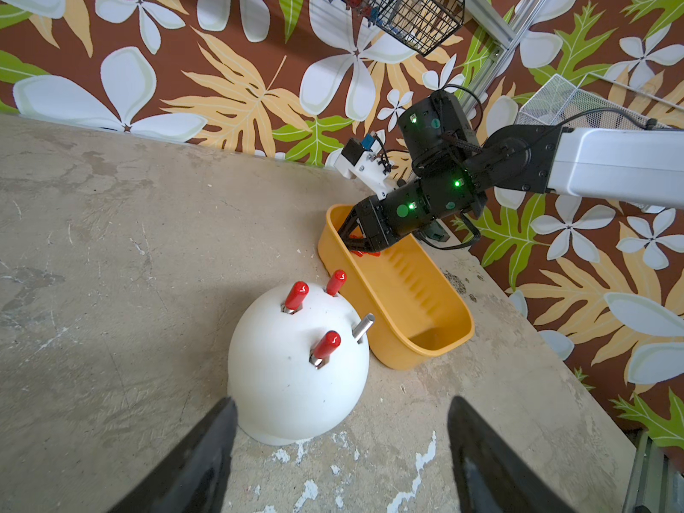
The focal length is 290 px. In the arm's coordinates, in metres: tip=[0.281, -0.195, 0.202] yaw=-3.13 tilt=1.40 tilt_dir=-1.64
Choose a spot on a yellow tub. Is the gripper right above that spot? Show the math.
Yellow tub: pixel (398, 287)
Spot straight below the gripper: below the picture
Error right in the picture ≈ 0.186 m
Error up in the picture ≈ 0.303 m
Picture right, in the arm's axes = (cos(yaw), sin(yaw)) = (cos(-3.13), sin(-3.13)) = (-1.000, -0.012)
Picture up, in the arm's axes = (-sin(yaw), cos(yaw)) = (0.012, -1.000)
Move = error right * picture right + error up * picture up = 0.186 * (-1.000, -0.012) + 0.303 * (0.012, -1.000) = (-0.182, -0.305) m
Goal = tip + move = (0.281, -0.195) + (-0.182, -0.305) = (0.099, -0.500) m
Distance to move = sqrt((-0.182)^2 + (-0.305)^2) = 0.355 m
Lined up (within 0.02 m)? 0.355 >= 0.02, so no
